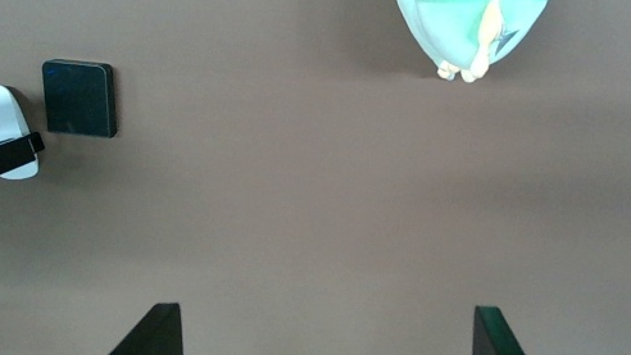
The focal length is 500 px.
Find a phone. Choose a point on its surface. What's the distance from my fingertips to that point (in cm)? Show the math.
Where the fingertips would meet: at (332, 318), depth ≈ 16.4 cm
Phone: at (81, 98), depth ≈ 55.0 cm
Ahead = object depth - fingertip depth = 55.0 - 16.4 = 38.6 cm
Right of the fingertips ≈ -30.6 cm
Down from the fingertips ≈ -10.4 cm
Total distance = √(ahead² + right² + down²) = √(38.6² + (-30.6)² + (-10.4)²) = 50.3 cm
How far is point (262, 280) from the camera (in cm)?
62.7
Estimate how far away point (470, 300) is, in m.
0.63
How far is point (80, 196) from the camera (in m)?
0.60
